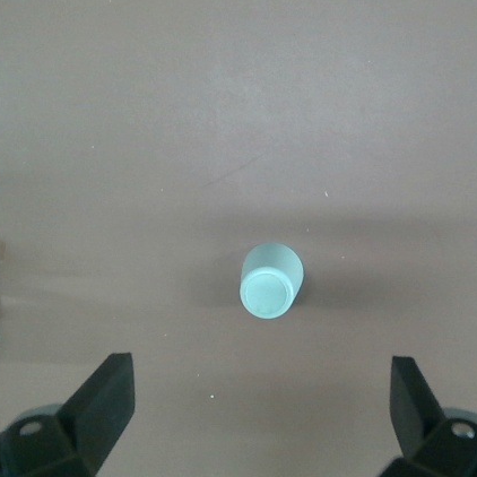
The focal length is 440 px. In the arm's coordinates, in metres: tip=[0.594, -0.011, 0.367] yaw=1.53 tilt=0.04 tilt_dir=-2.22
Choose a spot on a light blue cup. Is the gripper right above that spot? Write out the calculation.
Light blue cup: at (271, 279)
Going straight down, the gripper lands at: (294, 228)
Error right in the image ≈ -0.021 m
Error up in the image ≈ -0.040 m
Image right, in the arm's axes = (cos(yaw), sin(yaw)) = (cos(1.53), sin(1.53)) = (0.041, 0.999)
Image up, in the arm's axes = (-sin(yaw), cos(yaw)) = (-0.999, 0.041)
Move = error right · image right + error up · image up = -0.021 · (0.041, 0.999) + (-0.040) · (-0.999, 0.041) = (0.039, -0.023) m
Target = tip + move = (0.594, -0.011) + (0.039, -0.023) = (0.633, -0.034) m
Distance to move = √(0.039² + (-0.023)²) = 0.045 m
Lined up (within 0.02 m)? 0.045 ≥ 0.02, so no
